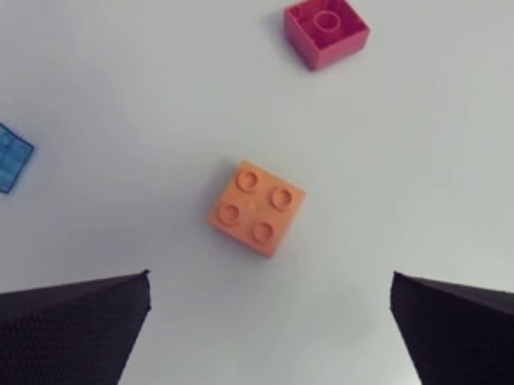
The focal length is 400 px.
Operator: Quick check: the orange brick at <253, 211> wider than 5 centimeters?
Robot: Nope.
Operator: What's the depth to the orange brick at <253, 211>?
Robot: 16.6 centimeters.
